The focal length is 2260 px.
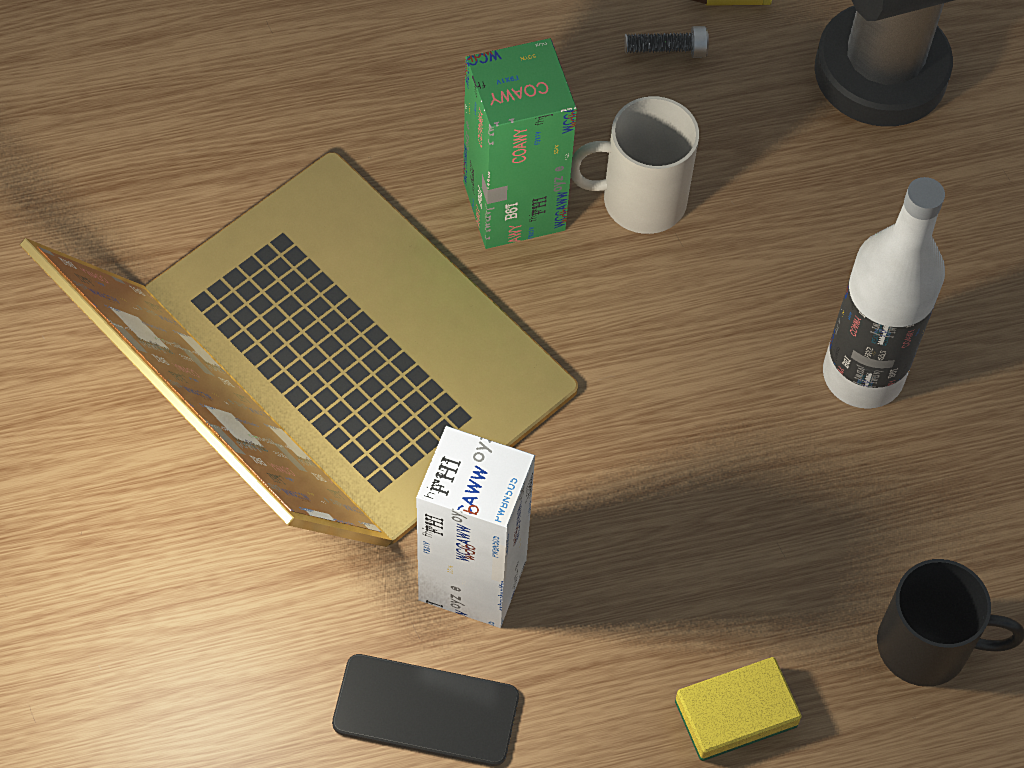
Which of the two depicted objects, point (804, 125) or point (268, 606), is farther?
point (804, 125)

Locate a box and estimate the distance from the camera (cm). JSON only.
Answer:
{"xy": [473, 525], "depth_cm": 178.2}

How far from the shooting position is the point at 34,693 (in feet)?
6.26

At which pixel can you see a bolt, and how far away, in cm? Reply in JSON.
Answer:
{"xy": [670, 42], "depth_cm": 222.2}

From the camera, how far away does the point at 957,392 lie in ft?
6.79

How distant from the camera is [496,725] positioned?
1.90 m

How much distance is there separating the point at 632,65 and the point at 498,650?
633 mm

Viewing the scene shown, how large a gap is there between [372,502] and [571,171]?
1.213ft

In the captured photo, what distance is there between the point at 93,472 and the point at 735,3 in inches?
31.34

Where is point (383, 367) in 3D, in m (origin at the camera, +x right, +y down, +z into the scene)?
(-0.117, -0.015, 2.050)

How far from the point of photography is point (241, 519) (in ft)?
6.53

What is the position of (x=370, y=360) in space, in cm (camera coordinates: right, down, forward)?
(-12.9, -2.1, 205.4)

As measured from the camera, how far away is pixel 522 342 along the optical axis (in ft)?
6.79

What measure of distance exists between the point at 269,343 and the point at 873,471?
559 millimetres

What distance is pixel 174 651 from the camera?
1.93 m

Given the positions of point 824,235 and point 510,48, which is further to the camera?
point 824,235

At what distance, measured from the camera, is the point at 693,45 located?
222.3cm

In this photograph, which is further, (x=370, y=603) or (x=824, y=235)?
(x=824, y=235)

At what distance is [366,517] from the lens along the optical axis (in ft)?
6.46
